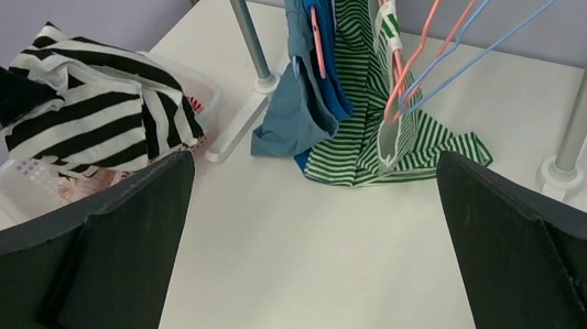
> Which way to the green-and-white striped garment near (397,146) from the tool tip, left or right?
right
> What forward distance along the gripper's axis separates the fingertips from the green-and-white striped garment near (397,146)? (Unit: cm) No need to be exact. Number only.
19
